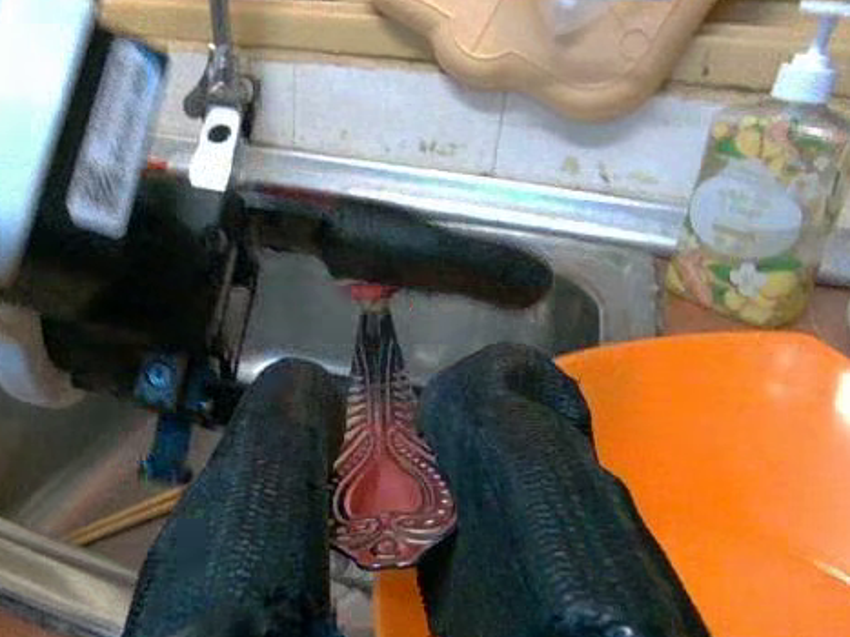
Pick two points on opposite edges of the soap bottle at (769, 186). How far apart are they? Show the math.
Real size ~ 17.9 cm
Edges: (720, 312), (841, 4)
Size in pixels = sqrt((841 - 720)**2 + (312 - 4)**2) = 331 px
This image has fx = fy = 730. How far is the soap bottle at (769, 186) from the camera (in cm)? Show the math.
Distance from the camera = focal length * real size / size in pixels = 730 * 17.9 / 331 = 39.5 cm
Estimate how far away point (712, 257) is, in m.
0.453
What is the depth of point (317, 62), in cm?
64.3
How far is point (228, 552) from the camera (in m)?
0.062
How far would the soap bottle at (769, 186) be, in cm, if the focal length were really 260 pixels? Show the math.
Distance from the camera = focal length * real size / size in pixels = 260 * 17.9 / 331 = 14.1 cm
